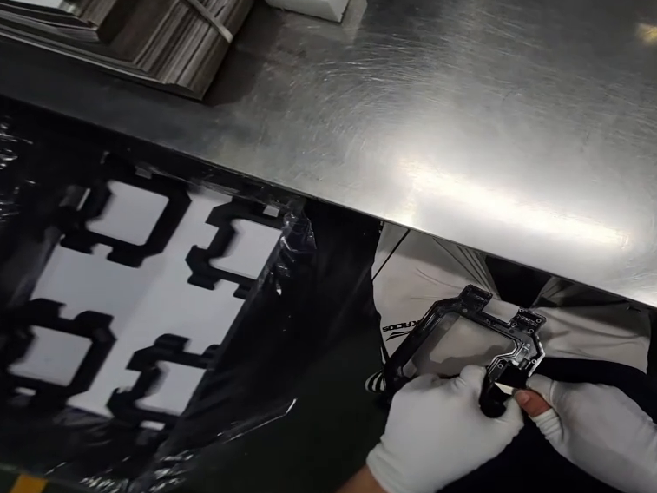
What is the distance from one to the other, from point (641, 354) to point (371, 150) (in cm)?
48.4

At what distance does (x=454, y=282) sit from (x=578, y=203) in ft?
0.720

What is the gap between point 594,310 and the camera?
29.4 centimetres

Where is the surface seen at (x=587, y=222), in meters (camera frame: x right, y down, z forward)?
(0.189, -0.030, 0.169)

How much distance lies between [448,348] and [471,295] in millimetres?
118

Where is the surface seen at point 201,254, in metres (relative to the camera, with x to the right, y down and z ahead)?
(-0.159, 0.018, 0.566)

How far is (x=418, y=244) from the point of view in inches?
14.83

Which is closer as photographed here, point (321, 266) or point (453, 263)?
point (453, 263)

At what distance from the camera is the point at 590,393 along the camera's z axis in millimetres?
166

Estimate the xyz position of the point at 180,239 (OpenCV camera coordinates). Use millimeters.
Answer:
(-190, -10, 604)

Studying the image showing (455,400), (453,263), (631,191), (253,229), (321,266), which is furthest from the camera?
(253,229)

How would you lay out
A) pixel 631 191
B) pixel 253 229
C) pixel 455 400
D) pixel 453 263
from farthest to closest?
pixel 253 229
pixel 453 263
pixel 455 400
pixel 631 191

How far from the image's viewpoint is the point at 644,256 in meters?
0.143

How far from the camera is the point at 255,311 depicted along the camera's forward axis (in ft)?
1.461

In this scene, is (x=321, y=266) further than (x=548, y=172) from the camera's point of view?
Yes

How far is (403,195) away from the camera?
244mm

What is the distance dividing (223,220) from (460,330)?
40.8 cm

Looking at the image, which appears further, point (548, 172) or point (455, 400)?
point (455, 400)

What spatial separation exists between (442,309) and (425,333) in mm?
41

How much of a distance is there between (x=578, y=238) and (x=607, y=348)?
0.839 ft

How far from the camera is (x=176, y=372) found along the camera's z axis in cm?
61.9

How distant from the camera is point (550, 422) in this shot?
0.583 feet

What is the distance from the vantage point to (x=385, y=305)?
0.407 metres
